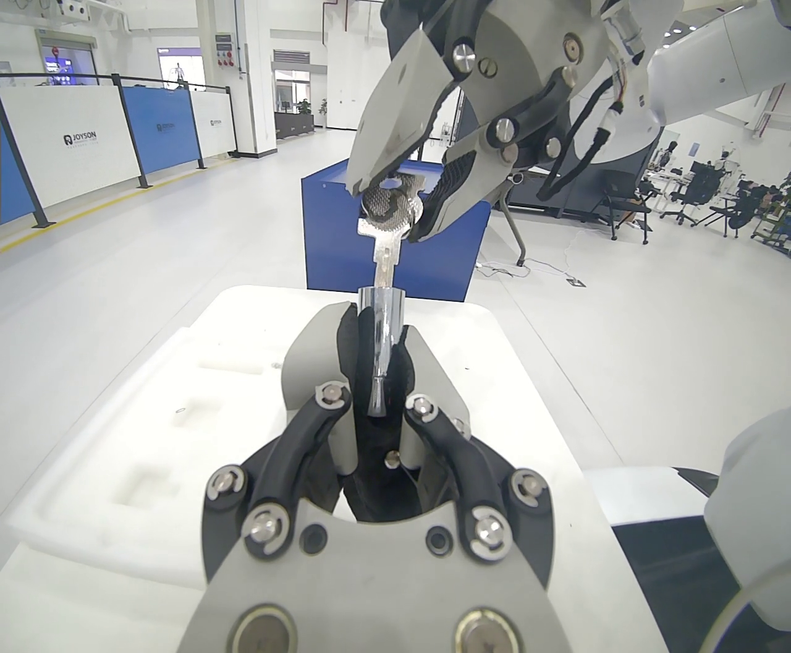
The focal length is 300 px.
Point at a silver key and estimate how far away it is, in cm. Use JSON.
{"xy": [393, 209], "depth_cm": 12.0}
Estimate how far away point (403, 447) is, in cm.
8.9
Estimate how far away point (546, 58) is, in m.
0.102
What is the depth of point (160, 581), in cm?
22.0
